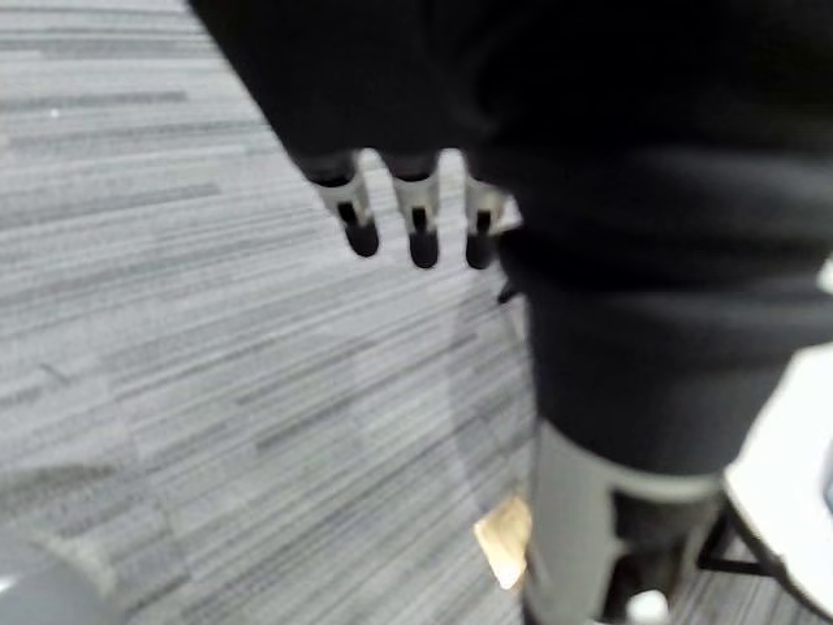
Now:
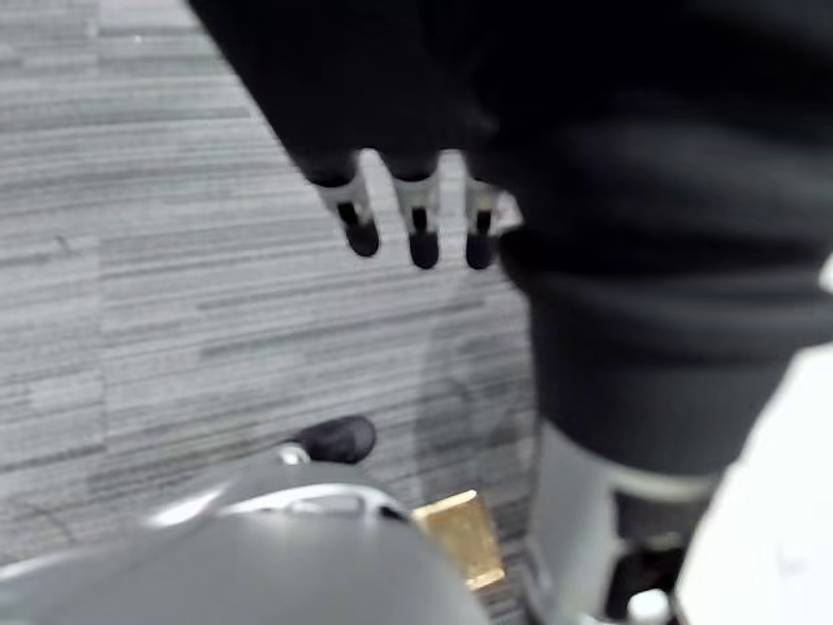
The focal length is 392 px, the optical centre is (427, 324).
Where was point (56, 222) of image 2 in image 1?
[33, 348]
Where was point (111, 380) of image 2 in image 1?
[170, 506]
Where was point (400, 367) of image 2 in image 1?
[432, 406]
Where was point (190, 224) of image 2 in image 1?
[199, 318]
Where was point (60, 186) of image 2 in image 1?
[21, 304]
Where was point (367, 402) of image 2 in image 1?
[418, 446]
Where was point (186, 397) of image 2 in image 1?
[257, 496]
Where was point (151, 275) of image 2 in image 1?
[175, 382]
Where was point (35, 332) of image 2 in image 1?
[56, 483]
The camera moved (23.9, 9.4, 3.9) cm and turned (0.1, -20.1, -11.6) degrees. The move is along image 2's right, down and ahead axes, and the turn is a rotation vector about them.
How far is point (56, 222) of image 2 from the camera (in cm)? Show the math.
In image 1: (33, 348)
Lens distortion: small
Corrected for the turn = (33, 348) rotated by (-0.1, 20.1, 11.6) degrees = (246, 293)
Shift in x = 246 - 56 = 190 px
Pixels from centre = 246 - 427 = -181 px
Depth = (focal length · move right - pixels from centre · move ahead) / shift = (392 · 23.9 - (-181) · 3.9) / 190 = (9368.8 - (-705.9)) / 190 = 10074.7 / 190 = 53.0 cm
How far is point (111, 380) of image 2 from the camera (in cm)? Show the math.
In image 1: (170, 506)
Lens distortion: small
Corrected for the turn = (170, 506) rotated by (-0.1, 20.1, 11.6) degrees = (310, 445)
Shift in x = 310 - 111 = 199 px
Pixels from centre = 310 - 427 = -117 px
Depth = (focal length · move right - pixels from centre · move ahead) / shift = (392 · 23.9 - (-117) · 3.9) / 199 = (9368.8 - (-456.3)) / 199 = 9825.1 / 199 = 49.4 cm
